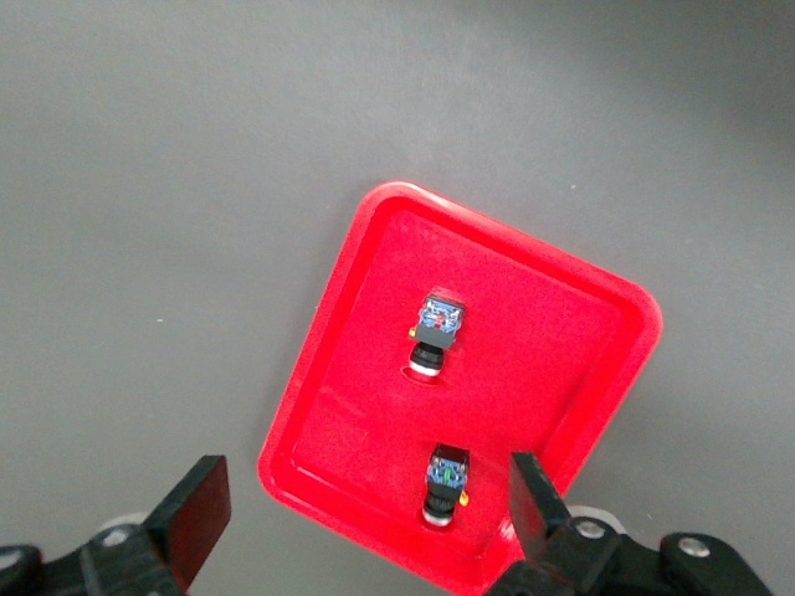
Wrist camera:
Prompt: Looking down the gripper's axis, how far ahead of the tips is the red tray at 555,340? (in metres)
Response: Something like 0.258 metres.

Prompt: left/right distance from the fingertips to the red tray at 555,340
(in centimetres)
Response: From here, 14.5 centimetres right.

